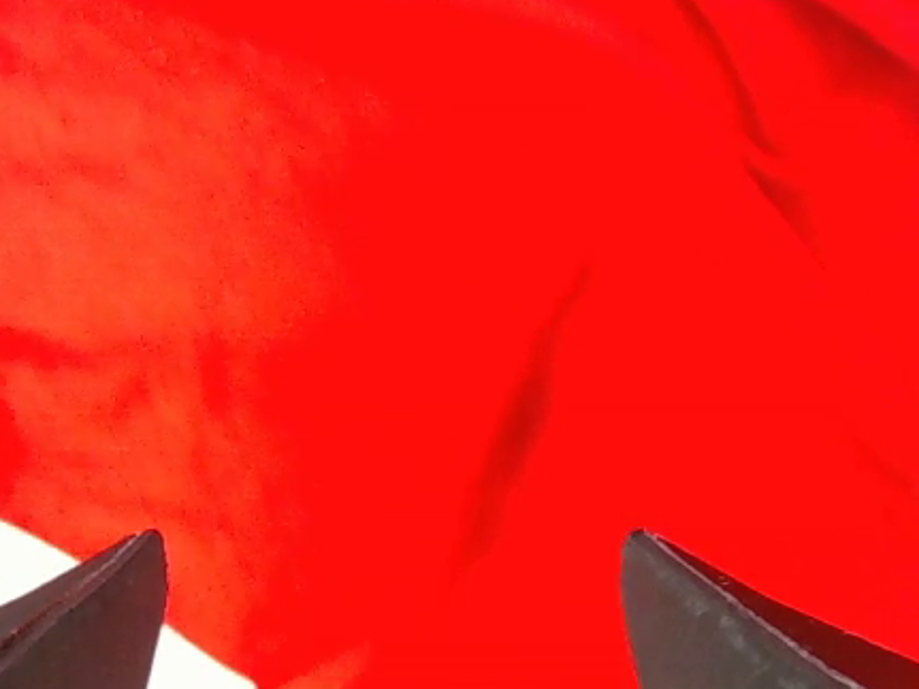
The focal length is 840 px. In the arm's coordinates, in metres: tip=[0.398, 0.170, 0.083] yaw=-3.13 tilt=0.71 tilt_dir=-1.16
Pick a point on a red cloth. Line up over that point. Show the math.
Red cloth: at (393, 265)
Going straight down, the gripper lands at: (479, 462)
Error right in the image ≈ -0.022 m
Error up in the image ≈ 0.048 m
Image right, in the arm's axes = (cos(yaw), sin(yaw)) = (cos(-3.13), sin(-3.13)) = (-1.000, -0.012)
Image up, in the arm's axes = (-sin(yaw), cos(yaw)) = (0.012, -1.000)
Move = error right × image right + error up × image up = -0.022 × (-1.000, -0.012) + 0.048 × (0.012, -1.000) = (0.023, -0.048) m
Goal = tip + move = (0.398, 0.170) + (0.023, -0.048) = (0.421, 0.122) m
Distance to move = √(0.023² + (-0.048)²) = 0.053 m
Lined up to begin with (within 0.02 m)? 0.053 ≥ 0.02, so no
